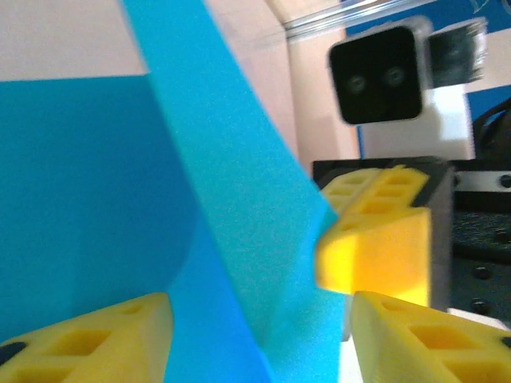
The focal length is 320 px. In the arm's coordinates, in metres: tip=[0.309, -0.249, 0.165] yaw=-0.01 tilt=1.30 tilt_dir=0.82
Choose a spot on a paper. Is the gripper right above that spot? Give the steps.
Paper: at (239, 238)
Going straight down, the gripper lands at: (261, 307)
Error right in the image ≈ -0.023 m
Error up in the image ≈ 0.016 m
Image right, in the arm's axes = (cos(yaw), sin(yaw)) = (cos(-0.01), sin(-0.01)) = (1.000, -0.010)
Image up, in the arm's axes = (-sin(yaw), cos(yaw)) = (0.010, 1.000)
Move = error right × image right + error up × image up = -0.023 × (1.000, -0.010) + 0.016 × (0.010, 1.000) = (-0.023, 0.016) m
Goal = tip + move = (0.309, -0.249) + (-0.023, 0.016) = (0.286, -0.233) m
Length of the move = √((-0.023)² + 0.016²) = 0.028 m
Lined up (within 0.02 m)? 0.028 ≥ 0.02, so no
